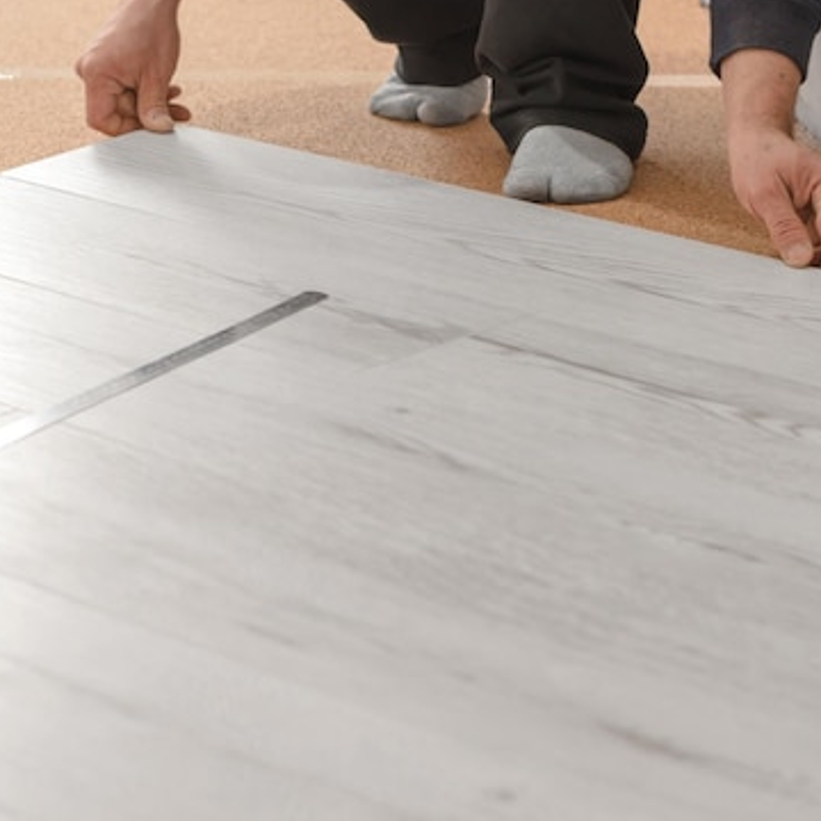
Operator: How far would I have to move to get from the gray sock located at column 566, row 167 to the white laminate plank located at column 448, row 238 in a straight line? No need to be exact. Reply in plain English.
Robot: The gray sock located at column 566, row 167 and the white laminate plank located at column 448, row 238 sit about 0.2 m from each other.
